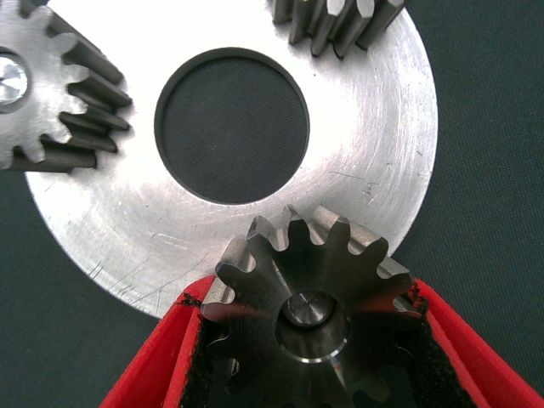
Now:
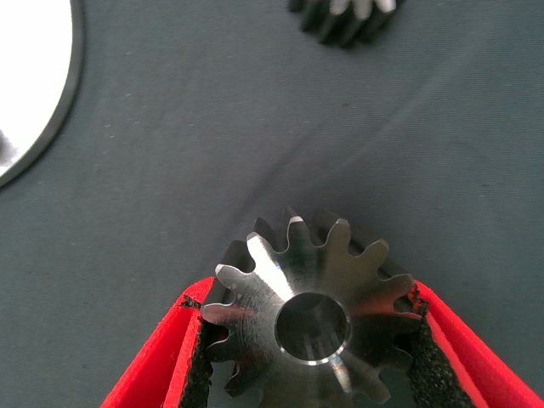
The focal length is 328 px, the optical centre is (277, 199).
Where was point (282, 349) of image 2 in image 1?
moved
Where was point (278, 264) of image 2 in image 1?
moved
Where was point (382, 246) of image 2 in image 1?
on the gripper
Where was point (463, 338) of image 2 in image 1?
on the gripper
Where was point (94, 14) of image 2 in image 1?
[432, 179]
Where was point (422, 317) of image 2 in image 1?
on the gripper
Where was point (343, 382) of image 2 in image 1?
moved
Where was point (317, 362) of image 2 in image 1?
moved
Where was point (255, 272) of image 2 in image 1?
moved
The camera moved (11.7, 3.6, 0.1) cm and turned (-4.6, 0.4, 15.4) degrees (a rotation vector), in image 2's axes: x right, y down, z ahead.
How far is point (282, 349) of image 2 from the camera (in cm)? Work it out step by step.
Match in image 1: it moved, so can't triangulate
Estimated depth ≈ 7.2 cm
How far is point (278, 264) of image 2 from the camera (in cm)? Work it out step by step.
Match in image 1: it moved, so can't triangulate
Estimated depth ≈ 7.2 cm
